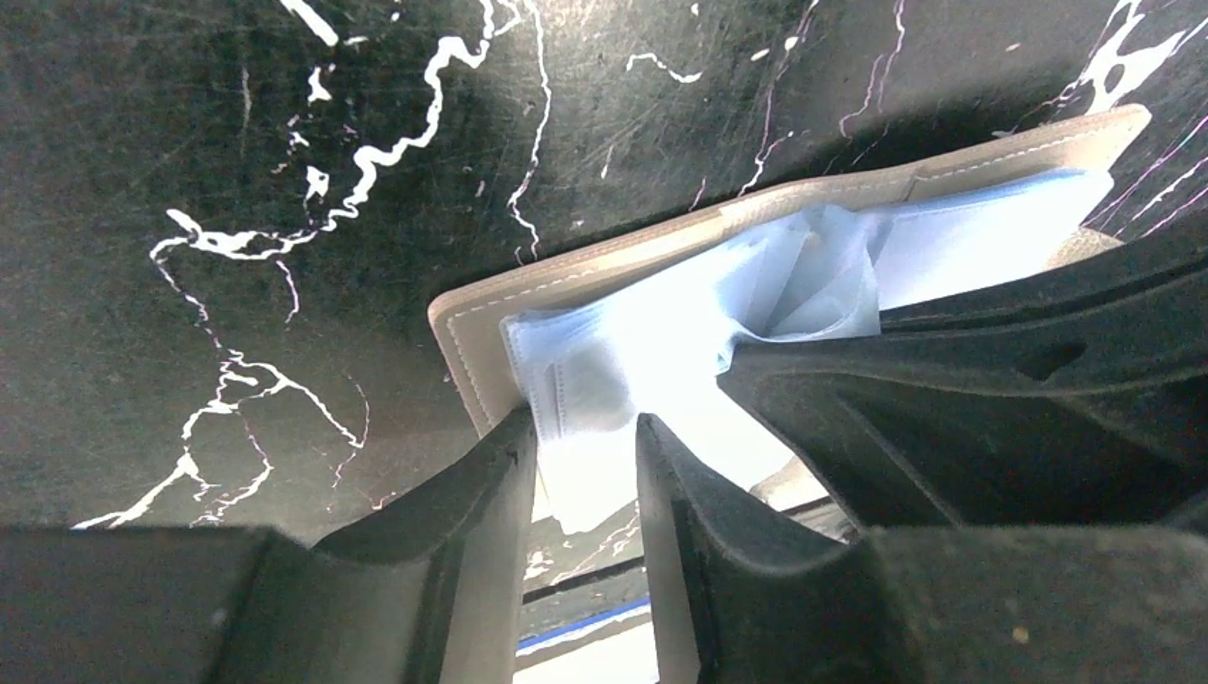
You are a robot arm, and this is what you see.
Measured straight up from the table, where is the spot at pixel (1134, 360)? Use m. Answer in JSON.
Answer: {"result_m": 0.062}
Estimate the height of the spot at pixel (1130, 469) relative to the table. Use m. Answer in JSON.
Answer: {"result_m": 0.071}
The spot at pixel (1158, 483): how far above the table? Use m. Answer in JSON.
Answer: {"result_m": 0.074}
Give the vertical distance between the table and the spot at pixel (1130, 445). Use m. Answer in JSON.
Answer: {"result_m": 0.069}
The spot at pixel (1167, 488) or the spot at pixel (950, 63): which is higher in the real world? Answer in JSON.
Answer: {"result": "spot at pixel (1167, 488)"}
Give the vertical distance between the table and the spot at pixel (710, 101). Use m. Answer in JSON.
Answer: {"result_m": 0.000}
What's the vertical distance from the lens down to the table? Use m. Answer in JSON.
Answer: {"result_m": 0.077}
